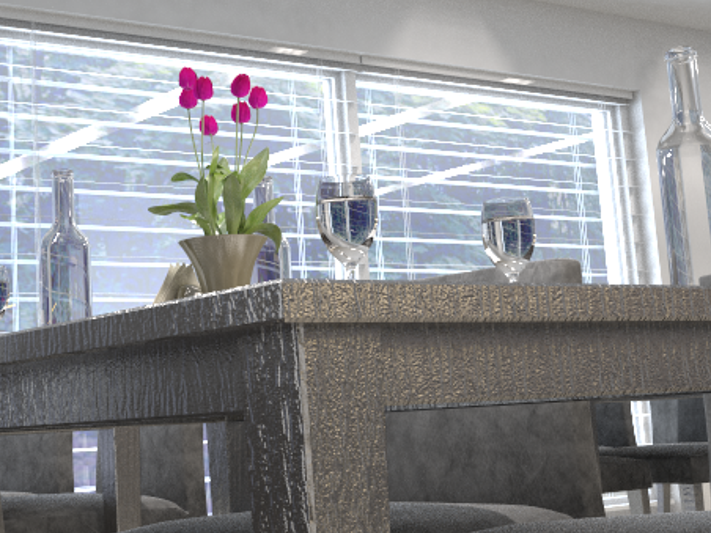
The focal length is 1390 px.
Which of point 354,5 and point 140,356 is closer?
point 140,356

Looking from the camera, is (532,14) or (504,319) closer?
(504,319)

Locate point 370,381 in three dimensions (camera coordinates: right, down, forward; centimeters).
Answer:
(1, 6, 69)

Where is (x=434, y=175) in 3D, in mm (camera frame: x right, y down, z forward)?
(359, -418, 6367)

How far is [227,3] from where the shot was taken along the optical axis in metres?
5.54

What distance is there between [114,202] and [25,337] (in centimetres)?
453

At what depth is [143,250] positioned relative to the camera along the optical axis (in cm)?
535

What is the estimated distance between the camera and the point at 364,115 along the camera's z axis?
615 centimetres

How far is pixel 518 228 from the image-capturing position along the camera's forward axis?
1354 mm

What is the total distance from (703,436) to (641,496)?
0.68m

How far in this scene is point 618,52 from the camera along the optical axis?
277 inches

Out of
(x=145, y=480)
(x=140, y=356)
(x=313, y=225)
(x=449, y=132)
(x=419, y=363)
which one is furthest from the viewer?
(x=449, y=132)

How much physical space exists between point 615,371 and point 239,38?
4922mm

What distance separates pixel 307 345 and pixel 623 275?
6.56m

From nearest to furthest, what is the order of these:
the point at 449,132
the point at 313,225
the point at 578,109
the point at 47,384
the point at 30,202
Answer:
the point at 47,384
the point at 30,202
the point at 313,225
the point at 449,132
the point at 578,109

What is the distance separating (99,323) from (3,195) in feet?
14.5

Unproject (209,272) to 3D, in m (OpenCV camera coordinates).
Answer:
(-0.14, 0.01, 1.31)

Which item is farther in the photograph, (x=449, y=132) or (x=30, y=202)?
(x=449, y=132)

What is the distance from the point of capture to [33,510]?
2.30 m

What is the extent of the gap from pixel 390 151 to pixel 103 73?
147 cm

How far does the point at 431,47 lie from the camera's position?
6226mm

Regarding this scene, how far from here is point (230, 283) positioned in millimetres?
1312

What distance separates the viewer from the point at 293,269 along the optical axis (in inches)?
228
